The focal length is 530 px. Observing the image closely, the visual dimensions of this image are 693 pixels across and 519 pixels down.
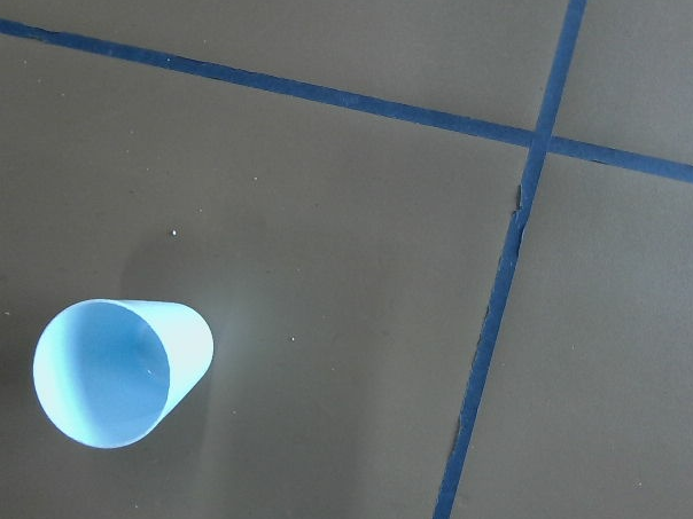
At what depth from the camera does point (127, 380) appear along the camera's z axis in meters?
0.333

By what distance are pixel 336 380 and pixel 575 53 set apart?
24.9cm

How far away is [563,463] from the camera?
0.323 m

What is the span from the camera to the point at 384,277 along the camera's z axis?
1.097ft

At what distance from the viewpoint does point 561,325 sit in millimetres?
321

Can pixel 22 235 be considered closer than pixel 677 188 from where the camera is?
No

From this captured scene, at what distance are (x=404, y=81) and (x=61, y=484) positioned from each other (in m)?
0.354

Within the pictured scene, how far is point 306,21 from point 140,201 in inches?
6.29

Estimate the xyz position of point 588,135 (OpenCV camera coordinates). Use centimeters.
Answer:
(14.5, -7.4, 31.7)

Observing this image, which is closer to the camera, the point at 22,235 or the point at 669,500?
the point at 669,500

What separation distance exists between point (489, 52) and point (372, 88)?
0.074 metres

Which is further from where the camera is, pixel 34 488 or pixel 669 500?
pixel 34 488

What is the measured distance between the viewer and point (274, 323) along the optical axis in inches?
13.54

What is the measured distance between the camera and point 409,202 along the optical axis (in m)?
0.331

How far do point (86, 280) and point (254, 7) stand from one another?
0.212 meters

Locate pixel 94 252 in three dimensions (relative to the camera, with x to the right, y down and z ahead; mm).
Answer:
(-170, -5, 359)

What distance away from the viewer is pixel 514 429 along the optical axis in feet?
1.070

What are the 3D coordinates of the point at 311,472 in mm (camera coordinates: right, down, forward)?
(-23, 138, 343)

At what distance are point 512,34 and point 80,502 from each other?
0.417m

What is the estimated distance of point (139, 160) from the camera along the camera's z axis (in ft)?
1.159

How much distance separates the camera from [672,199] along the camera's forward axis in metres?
0.312
